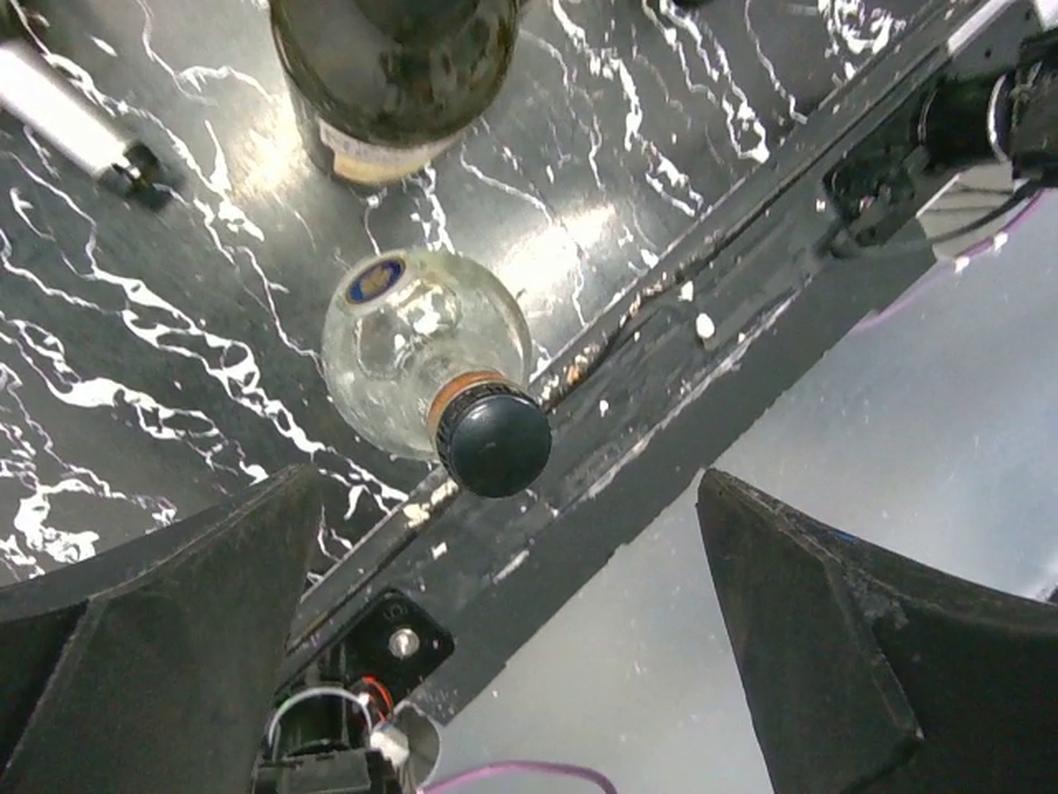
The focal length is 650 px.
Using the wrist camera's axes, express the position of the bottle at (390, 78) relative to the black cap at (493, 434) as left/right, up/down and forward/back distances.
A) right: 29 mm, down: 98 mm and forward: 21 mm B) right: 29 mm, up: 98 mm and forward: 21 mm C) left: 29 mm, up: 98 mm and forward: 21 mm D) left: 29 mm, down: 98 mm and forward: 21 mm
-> C)
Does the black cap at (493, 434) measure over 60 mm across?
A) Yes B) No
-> B)
